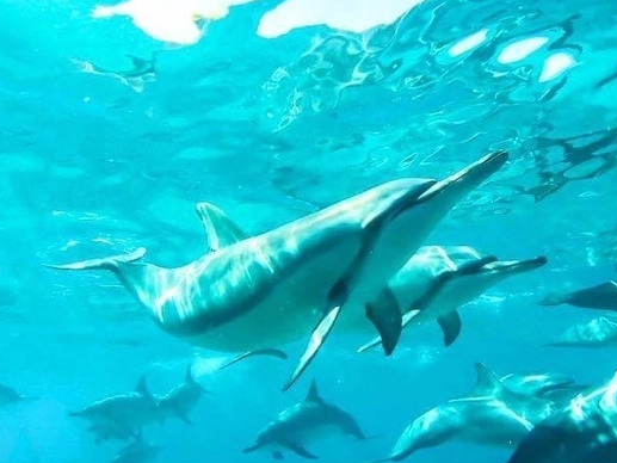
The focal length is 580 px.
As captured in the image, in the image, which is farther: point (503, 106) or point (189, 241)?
point (189, 241)

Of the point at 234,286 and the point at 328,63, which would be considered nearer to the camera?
the point at 234,286

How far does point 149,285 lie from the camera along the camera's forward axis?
6710mm

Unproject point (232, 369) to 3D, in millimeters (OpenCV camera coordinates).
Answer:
(-6365, 11577, 48129)

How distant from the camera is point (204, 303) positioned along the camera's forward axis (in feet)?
17.6

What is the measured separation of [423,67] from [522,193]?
23.1ft

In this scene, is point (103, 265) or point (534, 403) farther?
point (534, 403)

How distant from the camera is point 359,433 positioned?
13.4 metres

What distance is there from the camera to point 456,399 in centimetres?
966

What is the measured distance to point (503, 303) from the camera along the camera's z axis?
1169 inches

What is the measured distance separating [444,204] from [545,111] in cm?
1043

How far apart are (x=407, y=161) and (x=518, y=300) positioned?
17.3m

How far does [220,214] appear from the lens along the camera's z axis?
259 inches

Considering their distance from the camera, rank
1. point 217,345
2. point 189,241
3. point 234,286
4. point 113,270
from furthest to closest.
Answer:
point 189,241 → point 113,270 → point 217,345 → point 234,286

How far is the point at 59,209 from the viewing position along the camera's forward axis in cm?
1815

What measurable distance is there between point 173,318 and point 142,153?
9.72m

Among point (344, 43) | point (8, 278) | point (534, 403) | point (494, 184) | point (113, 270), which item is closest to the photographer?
point (113, 270)

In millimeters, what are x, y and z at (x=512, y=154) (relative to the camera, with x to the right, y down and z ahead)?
(5245, -1968, 14686)

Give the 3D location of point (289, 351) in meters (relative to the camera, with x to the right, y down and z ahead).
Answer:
(-1.18, 7.59, 36.13)

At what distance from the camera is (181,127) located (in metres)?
13.7

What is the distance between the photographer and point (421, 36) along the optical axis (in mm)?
10583

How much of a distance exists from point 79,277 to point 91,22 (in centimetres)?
1599

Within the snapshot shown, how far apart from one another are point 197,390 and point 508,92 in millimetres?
11167
